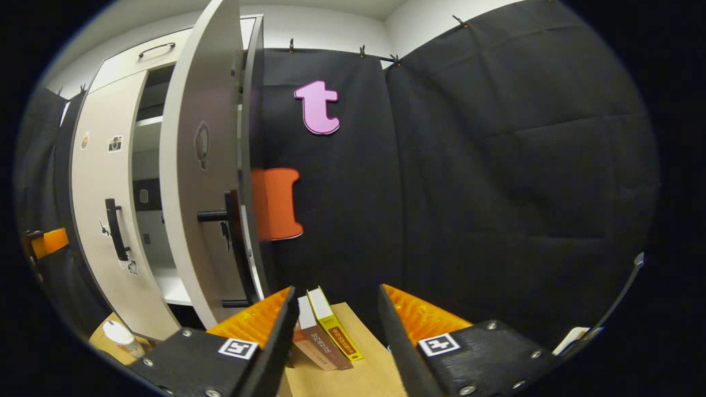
**Need depth of the surface at column 406, row 204 from the camera. Use millimetres. Tell me briefly.**
Looks like 1047 millimeters.

**Need depth of the surface at column 462, row 176 from the camera. Use millimetres. Tell me briefly.**
Looks like 784 millimeters.

**Need depth of the surface at column 301, row 86 from the camera. Use millimetres. Tell me briefly.**
Looks like 810 millimeters.

**Need depth of the surface at column 403, row 175 from the camera. Use millimetres. Tell me briefly.**
Looks like 1052 millimeters.

**Need depth of the surface at column 295, row 74 from the camera. Use millimetres. Tell me briefly.**
Looks like 795 millimeters.

**Need depth of the surface at column 319, row 52 from the camera. Use millimetres. Tell me briefly.**
Looks like 842 millimeters.

